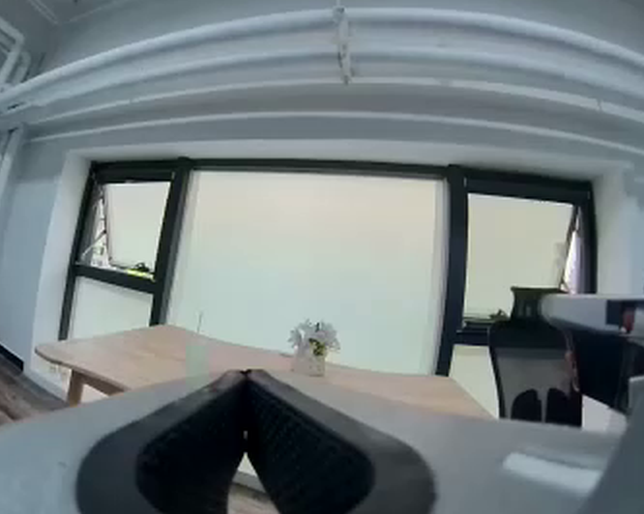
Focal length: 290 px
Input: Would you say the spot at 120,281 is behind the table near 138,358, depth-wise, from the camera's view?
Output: yes
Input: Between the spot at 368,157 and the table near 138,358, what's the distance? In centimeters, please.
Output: Somewhere around 148.2 cm.
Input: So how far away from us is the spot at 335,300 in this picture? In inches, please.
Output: 65.6 in.
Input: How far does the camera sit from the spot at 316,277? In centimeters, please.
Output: Close to 168.8 cm.
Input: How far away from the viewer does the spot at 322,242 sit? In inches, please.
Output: The camera is 67.2 in from the spot at 322,242.
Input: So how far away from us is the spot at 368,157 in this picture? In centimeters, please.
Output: Approximately 161.5 cm.
